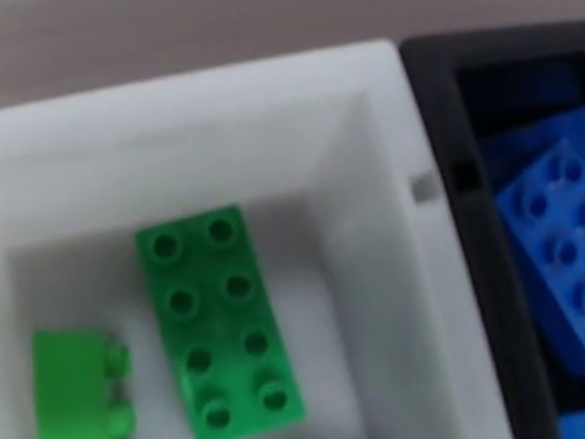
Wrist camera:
To remove the part of the white bin at <11, 213> from the shot by discarding one half, right or left, which half goes?
Answer:
left
Hit the white bin at <11, 213> sideways toward the nearest side edge of the frame. Which way is that, left or right?
Answer:
left
